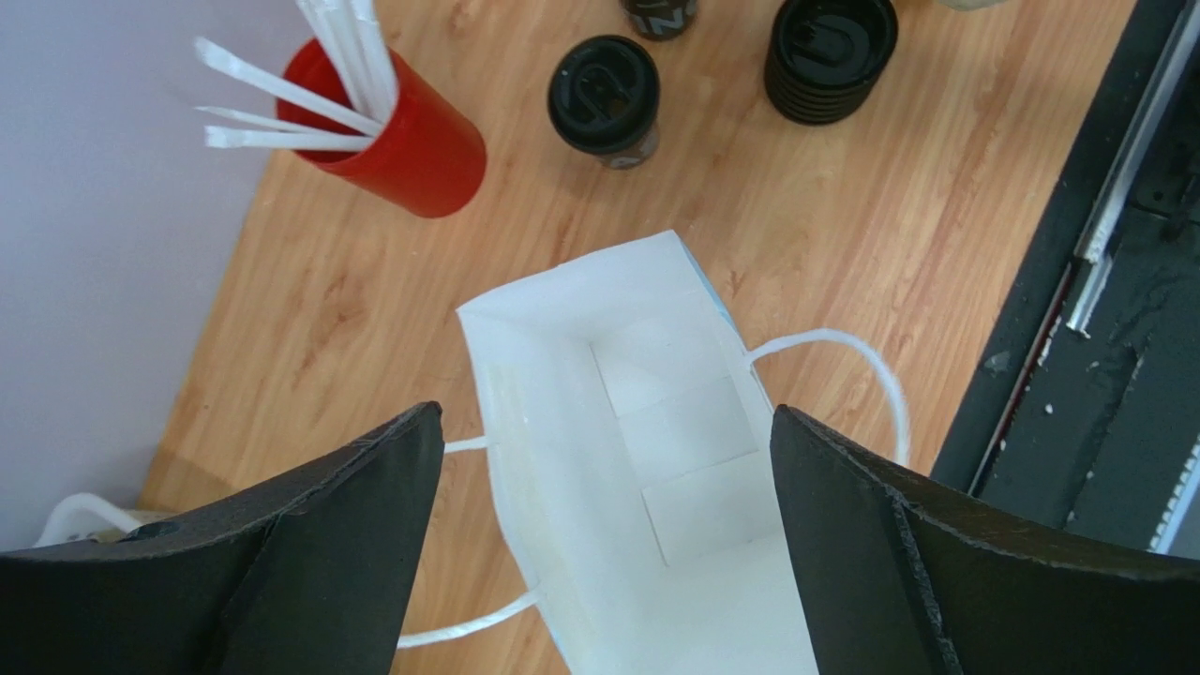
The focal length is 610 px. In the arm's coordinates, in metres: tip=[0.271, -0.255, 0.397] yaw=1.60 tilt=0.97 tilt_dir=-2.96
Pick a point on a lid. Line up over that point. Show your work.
Lid: pixel (602, 101)
Spot straight below the gripper: (709, 399)
Offset right in the picture: about -0.071 m
Offset up in the picture: about 0.222 m
Picture right, in the arm's axes = (cos(yaw), sin(yaw)) = (cos(1.60), sin(1.60)) = (-0.029, 1.000)
Picture up, in the arm's axes = (-sin(yaw), cos(yaw)) = (-1.000, -0.029)
Move = offset right * picture right + offset up * picture up = -0.071 * (-0.029, 1.000) + 0.222 * (-1.000, -0.029) = (-0.220, -0.077) m
Target = tip + move = (0.271, -0.255) + (-0.220, -0.077) = (0.051, -0.332) m
Distance to move = sqrt((-0.220)^2 + (-0.077)^2) = 0.233 m
Lined up already (within 0.02 m)? 0.233 >= 0.02, so no
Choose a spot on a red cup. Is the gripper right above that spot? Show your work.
Red cup: pixel (423, 165)
Spot straight below the gripper: (709, 399)
Offset right in the picture: about -0.223 m
Offset up in the picture: about 0.189 m
Picture right, in the arm's axes = (cos(yaw), sin(yaw)) = (cos(1.60), sin(1.60)) = (-0.029, 1.000)
Picture up, in the arm's axes = (-sin(yaw), cos(yaw)) = (-1.000, -0.029)
Move = offset right * picture right + offset up * picture up = -0.223 * (-0.029, 1.000) + 0.189 * (-1.000, -0.029) = (-0.183, -0.228) m
Target = tip + move = (0.271, -0.255) + (-0.183, -0.228) = (0.088, -0.483) m
Distance to move = sqrt((-0.183)^2 + (-0.228)^2) = 0.292 m
Lined up (within 0.02 m)? 0.292 >= 0.02, so no
